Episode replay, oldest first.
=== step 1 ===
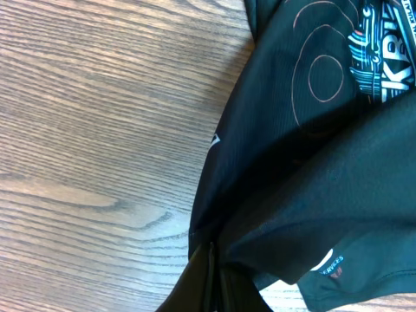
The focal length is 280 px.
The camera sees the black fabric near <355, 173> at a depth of 16 centimeters.
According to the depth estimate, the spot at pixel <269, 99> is 18 centimeters from the camera.
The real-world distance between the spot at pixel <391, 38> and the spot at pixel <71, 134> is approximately 22 centimeters.
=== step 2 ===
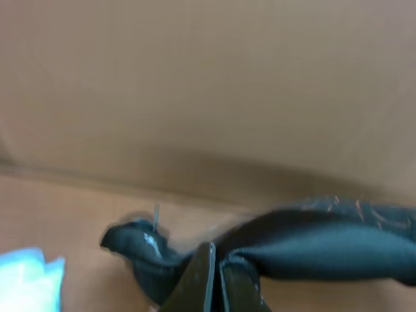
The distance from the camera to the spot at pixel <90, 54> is 44 centimeters.
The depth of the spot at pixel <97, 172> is 66 centimeters.
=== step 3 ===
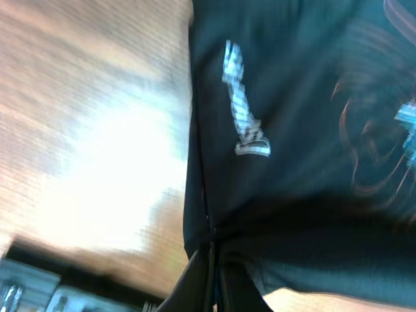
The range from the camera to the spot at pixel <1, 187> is 22 centimeters.
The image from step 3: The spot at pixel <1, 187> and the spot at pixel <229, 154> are 18 centimeters apart.
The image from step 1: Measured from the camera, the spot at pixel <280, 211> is 16 centimeters away.
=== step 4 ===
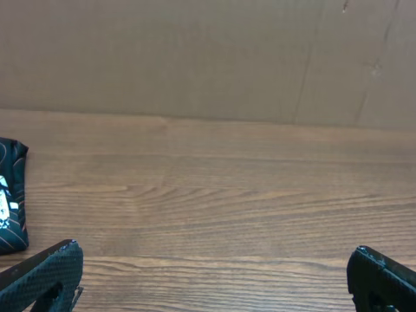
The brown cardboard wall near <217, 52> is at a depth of 55 centimeters.
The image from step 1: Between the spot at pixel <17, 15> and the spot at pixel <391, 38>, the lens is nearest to the spot at pixel <391, 38>.
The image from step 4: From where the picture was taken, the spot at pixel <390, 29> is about 53 centimeters away.
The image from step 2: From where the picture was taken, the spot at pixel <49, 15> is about 40 centimeters away.
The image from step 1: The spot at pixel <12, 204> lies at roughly 23 centimeters from the camera.
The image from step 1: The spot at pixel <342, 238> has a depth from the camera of 19 centimeters.
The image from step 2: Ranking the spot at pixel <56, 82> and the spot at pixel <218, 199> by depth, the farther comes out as the spot at pixel <218, 199>.
